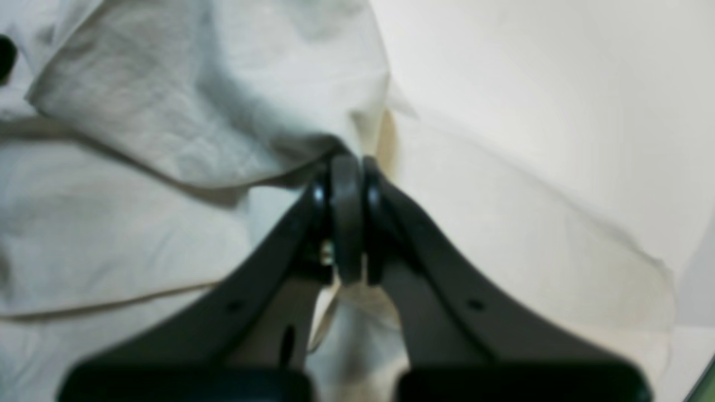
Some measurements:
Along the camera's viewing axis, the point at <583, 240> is 0.213 m out.
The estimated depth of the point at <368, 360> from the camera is 0.204 m.
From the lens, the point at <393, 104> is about 0.190 m away.
